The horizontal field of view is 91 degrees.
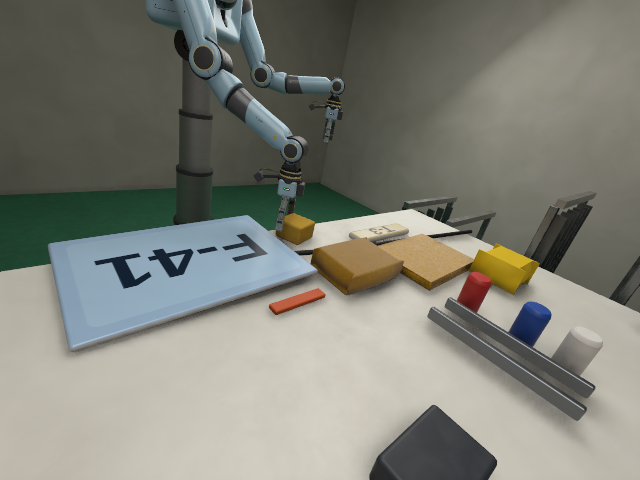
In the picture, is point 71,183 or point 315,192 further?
point 315,192

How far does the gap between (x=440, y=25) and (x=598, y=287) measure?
102.00 inches

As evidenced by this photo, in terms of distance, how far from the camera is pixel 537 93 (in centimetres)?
244.9

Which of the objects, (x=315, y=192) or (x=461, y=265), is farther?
(x=315, y=192)

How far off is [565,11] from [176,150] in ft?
10.992

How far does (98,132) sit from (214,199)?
1068 millimetres

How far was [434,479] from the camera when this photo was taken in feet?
1.214

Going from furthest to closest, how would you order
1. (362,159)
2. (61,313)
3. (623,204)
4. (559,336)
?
(362,159) > (623,204) > (559,336) > (61,313)

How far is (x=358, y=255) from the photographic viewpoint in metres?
0.842

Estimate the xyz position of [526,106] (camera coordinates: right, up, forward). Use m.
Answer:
(1.647, 1.065, 2.514)

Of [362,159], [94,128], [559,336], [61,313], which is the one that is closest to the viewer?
[61,313]

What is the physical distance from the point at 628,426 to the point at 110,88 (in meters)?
3.372

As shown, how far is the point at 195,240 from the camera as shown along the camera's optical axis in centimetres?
81.6

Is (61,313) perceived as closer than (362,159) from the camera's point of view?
Yes

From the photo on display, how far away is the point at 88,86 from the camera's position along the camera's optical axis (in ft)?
8.044

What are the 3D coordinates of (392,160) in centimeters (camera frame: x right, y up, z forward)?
(80.9, 88.8, 352.0)

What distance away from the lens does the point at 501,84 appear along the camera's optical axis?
103.19 inches

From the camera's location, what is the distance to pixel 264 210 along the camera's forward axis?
3146mm

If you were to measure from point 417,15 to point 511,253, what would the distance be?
3046 millimetres

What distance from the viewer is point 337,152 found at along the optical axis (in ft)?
13.545

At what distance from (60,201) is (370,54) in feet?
10.913

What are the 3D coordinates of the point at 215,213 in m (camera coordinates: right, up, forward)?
(-0.947, 0.240, 2.855)

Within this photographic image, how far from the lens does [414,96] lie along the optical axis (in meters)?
3.212
